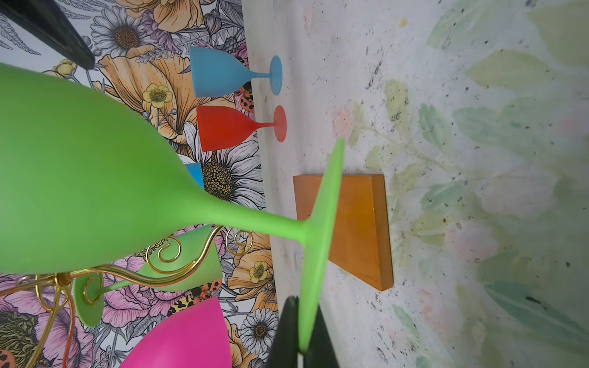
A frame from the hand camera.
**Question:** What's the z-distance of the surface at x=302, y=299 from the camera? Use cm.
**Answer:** 7.8 cm

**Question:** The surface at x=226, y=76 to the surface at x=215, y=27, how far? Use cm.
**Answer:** 34.4 cm

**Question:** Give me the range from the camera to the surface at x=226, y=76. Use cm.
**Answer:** 43.7 cm

